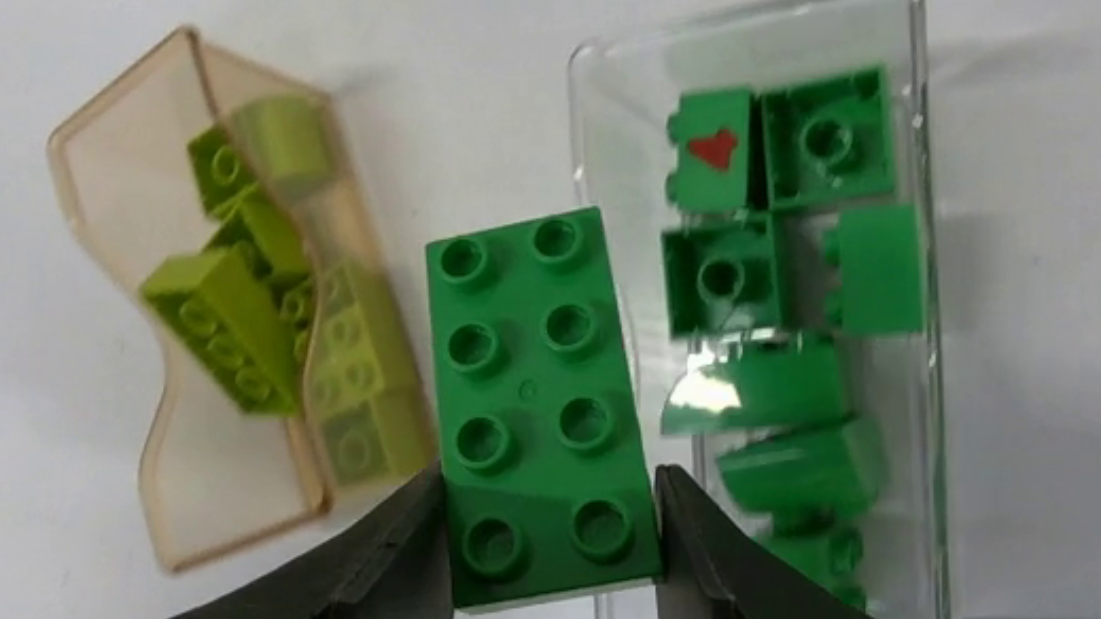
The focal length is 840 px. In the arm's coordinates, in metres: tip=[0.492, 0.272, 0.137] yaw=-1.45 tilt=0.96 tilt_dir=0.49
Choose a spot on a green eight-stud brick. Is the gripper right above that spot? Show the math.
Green eight-stud brick: pixel (529, 384)
Spot straight below the gripper: (556, 484)
Gap right in the image: about 0.000 m
Gap up in the image: about 0.017 m
Image right, in the arm's axes = (cos(yaw), sin(yaw)) = (cos(-1.45), sin(-1.45)) = (0.121, -0.993)
Image up, in the arm's axes = (-sin(yaw), cos(yaw)) = (0.993, 0.121)
Move = gap right * image right + gap up * image up = 0.000 * (0.121, -0.993) + 0.017 * (0.993, 0.121) = (0.017, 0.002) m
Goal = tip + move = (0.492, 0.272) + (0.017, 0.002) = (0.509, 0.274) m
Length of the move = sqrt(0.017^2 + 0.002^2) = 0.017 m
Lined up (within 0.02 m)? 0.017 < 0.02, so yes
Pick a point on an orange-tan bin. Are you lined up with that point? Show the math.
Orange-tan bin: pixel (115, 215)
Spot straight below the gripper: (556, 484)
Gap right in the image: about -0.216 m
Gap up in the image: about 0.078 m
Image right, in the arm's axes = (cos(yaw), sin(yaw)) = (cos(-1.45), sin(-1.45)) = (0.121, -0.993)
Image up, in the arm's axes = (-sin(yaw), cos(yaw)) = (0.993, 0.121)
Move = gap right * image right + gap up * image up = -0.216 * (0.121, -0.993) + 0.078 * (0.993, 0.121) = (0.051, 0.224) m
Goal = tip + move = (0.492, 0.272) + (0.051, 0.224) = (0.543, 0.496) m
Length of the move = sqrt(0.051^2 + 0.224^2) = 0.230 m
Lined up (within 0.02 m)? 0.230 >= 0.02, so no
